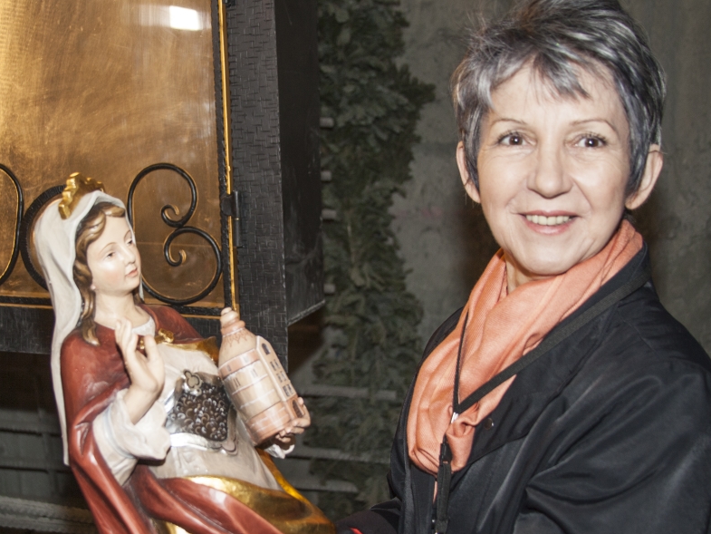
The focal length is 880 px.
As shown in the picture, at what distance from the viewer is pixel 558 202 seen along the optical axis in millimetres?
1328

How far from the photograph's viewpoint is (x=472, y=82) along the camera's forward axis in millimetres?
1405

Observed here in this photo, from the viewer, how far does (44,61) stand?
6.45 ft

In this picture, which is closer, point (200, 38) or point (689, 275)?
point (200, 38)

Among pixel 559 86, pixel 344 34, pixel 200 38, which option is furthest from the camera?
pixel 344 34

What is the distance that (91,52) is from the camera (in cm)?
195

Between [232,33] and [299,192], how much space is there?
0.37 m

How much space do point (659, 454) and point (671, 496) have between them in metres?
0.05

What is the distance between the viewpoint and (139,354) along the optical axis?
4.01 feet

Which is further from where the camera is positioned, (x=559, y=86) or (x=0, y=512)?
(x=0, y=512)

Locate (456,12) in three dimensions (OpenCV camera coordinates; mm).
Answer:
(372, -963, 3473)

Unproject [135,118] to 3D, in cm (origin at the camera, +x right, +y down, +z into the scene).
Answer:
(-48, -33, 192)

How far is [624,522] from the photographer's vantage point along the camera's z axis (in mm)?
1135

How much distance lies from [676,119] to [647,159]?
2.25 metres

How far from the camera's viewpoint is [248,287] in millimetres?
1837

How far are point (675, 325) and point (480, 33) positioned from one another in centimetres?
52

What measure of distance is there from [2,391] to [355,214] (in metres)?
1.76

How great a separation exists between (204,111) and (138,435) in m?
0.89

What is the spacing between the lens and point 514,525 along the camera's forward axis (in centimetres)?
124

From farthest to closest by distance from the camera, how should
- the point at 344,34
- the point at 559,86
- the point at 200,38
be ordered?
1. the point at 344,34
2. the point at 200,38
3. the point at 559,86

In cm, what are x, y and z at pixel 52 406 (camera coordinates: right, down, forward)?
(-126, 58, 354)

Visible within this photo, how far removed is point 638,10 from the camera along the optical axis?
3.42 m

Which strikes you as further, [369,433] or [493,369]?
[369,433]
